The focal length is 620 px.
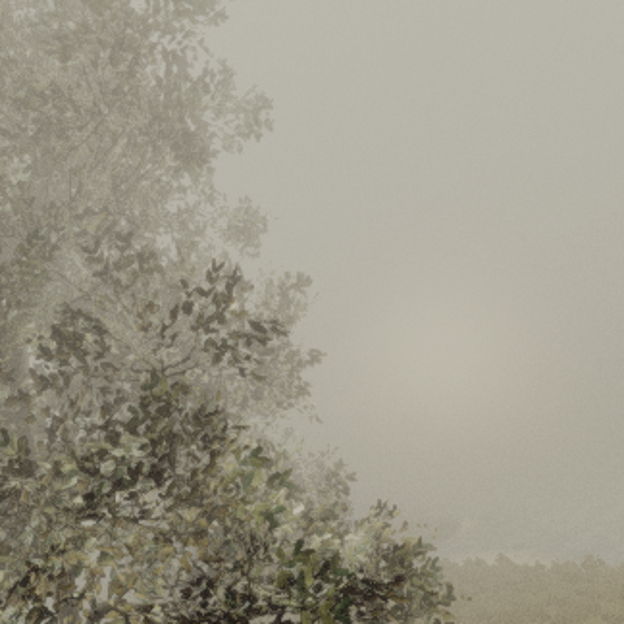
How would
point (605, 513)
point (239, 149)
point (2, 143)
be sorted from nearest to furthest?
point (2, 143) < point (239, 149) < point (605, 513)

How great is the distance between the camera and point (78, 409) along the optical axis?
5.83 metres

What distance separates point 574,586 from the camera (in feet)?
62.9

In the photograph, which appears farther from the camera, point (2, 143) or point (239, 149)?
point (239, 149)

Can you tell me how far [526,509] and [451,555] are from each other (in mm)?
12084

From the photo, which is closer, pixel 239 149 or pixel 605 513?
pixel 239 149

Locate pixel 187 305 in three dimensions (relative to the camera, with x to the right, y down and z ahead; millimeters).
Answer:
(-1251, -51, 5964)

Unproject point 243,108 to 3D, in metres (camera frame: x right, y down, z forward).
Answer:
(-1.33, -3.69, 11.45)

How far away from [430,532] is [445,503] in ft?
84.8

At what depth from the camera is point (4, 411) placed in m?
9.75

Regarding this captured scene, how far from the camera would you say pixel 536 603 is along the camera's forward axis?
1801cm

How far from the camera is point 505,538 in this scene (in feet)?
112

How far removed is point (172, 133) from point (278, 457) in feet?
17.5

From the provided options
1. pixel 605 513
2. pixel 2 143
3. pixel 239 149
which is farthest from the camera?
pixel 605 513

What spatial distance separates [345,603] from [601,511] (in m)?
34.0

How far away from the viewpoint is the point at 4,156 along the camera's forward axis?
7.81 m

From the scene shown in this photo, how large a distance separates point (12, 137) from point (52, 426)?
3751 mm
